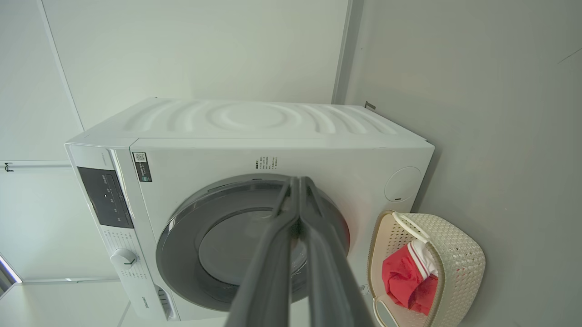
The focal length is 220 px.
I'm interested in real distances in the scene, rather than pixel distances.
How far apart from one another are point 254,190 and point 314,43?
73.3 cm

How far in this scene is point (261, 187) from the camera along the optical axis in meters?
0.437

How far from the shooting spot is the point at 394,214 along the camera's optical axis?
52.2 cm

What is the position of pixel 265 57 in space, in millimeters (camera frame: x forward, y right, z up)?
(888, -99, 485)

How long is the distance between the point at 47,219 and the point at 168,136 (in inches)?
45.14

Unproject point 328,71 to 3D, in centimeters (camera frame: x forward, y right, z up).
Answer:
(94.4, 16.5, 45.4)

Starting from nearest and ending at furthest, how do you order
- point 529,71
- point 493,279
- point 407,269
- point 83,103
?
1. point 529,71
2. point 493,279
3. point 407,269
4. point 83,103

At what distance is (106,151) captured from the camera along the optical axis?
40.0 cm

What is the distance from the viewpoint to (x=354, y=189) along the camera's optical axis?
0.514 meters

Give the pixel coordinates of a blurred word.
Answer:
[146,305]

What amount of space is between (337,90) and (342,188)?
62.9 cm

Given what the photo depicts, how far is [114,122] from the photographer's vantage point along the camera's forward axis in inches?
20.02

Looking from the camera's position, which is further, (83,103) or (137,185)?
(83,103)

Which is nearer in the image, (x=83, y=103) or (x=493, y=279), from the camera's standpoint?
(x=493, y=279)

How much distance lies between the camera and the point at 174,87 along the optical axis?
89.1cm

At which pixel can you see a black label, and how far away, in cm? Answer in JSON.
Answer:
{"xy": [142, 166], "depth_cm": 43.0}

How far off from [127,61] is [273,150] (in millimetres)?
786

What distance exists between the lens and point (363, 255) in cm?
62.9

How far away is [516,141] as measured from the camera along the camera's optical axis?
0.387 m
